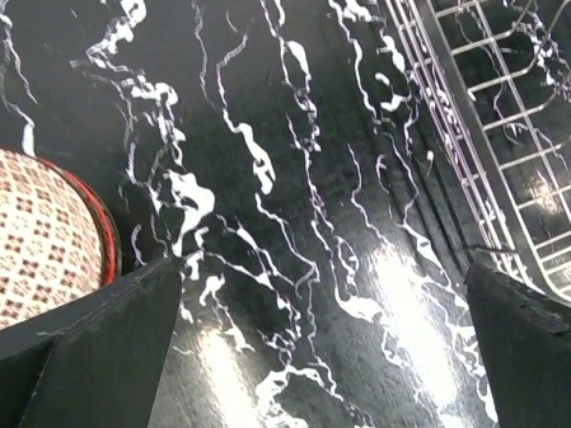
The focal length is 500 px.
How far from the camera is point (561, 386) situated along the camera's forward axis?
0.090m

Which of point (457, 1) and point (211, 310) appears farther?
point (457, 1)

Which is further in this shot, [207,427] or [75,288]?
[207,427]

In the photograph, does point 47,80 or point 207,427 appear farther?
point 47,80

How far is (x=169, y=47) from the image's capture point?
0.366 m

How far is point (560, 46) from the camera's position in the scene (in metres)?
0.373

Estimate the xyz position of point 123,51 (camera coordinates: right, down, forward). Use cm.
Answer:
(-11.5, -11.7, 36.4)

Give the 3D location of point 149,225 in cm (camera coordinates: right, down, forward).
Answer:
(-9.2, 0.8, 34.8)

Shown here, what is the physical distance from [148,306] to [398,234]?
0.253m

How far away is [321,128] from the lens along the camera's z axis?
360 millimetres

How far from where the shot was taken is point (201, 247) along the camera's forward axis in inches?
13.65

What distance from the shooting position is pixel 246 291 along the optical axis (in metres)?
0.343

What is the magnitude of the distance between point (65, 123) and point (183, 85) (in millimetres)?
85

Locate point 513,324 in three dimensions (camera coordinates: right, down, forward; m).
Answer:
(0.054, 0.026, 0.113)

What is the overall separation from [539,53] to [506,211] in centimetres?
19.8

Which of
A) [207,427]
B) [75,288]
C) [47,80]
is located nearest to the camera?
[75,288]

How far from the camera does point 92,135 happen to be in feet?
1.166

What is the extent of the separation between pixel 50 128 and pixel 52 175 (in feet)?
0.361

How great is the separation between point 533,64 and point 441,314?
20.7 cm

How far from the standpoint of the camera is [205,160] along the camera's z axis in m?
0.355

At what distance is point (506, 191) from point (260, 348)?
0.191 m

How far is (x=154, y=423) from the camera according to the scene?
330 mm

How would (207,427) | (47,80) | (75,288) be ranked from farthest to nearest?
(47,80), (207,427), (75,288)
